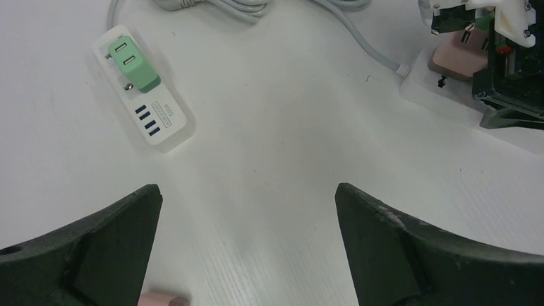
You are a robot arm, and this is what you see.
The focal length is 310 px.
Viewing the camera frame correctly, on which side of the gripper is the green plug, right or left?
left
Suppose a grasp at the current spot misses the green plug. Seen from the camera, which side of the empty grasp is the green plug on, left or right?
left
